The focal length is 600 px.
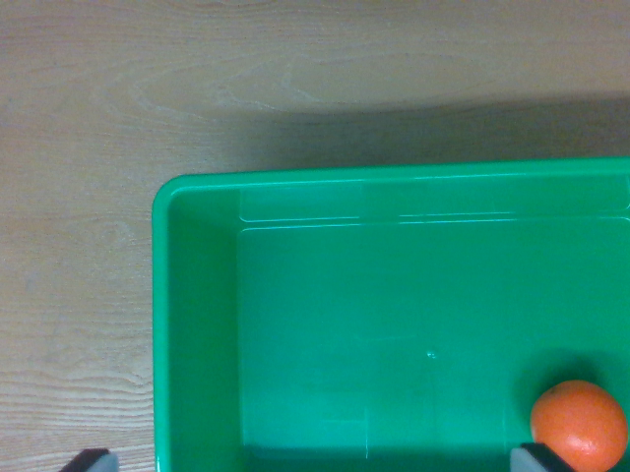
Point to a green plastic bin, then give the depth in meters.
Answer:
(196, 296), 0.455 meters

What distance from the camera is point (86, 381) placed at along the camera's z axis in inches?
21.74

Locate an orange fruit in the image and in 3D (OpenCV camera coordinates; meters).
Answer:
(579, 424), at (0.196, 0.137, 0.457)

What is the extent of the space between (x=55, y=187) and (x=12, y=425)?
222mm

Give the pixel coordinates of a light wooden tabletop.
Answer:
(88,147)

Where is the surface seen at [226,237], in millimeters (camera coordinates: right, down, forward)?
(-79, -5, 515)

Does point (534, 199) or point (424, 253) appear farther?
point (424, 253)

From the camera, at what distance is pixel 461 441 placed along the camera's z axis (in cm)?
52.3

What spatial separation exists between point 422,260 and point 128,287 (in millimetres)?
267

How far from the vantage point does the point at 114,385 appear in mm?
550

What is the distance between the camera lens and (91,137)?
554 millimetres

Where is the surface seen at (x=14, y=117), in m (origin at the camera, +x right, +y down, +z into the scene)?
(-0.281, -0.116, 0.560)

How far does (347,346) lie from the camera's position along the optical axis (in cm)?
53.1

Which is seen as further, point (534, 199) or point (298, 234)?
point (298, 234)

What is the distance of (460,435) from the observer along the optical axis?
523mm

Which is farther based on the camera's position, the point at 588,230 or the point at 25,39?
the point at 25,39

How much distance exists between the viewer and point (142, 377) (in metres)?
0.55

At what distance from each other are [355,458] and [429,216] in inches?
8.75

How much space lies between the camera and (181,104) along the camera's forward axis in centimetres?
54.7

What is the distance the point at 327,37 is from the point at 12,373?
0.42m
